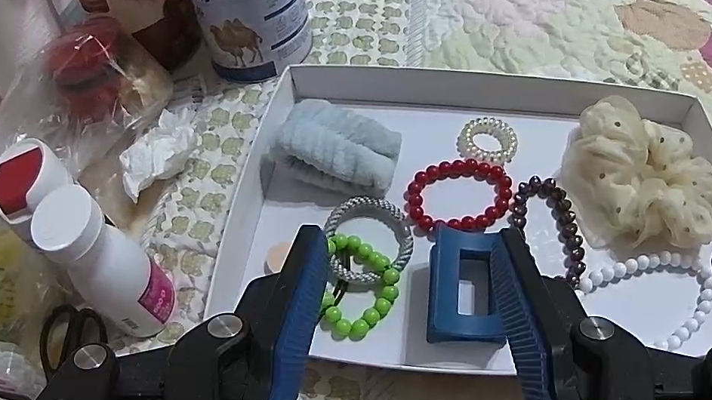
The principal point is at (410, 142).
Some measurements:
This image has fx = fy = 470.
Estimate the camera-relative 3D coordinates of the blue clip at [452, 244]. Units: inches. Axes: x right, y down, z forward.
(1.0, 2.5, 10.1)

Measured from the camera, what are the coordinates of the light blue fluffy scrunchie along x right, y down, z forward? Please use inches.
(-2.0, 0.4, 11.4)

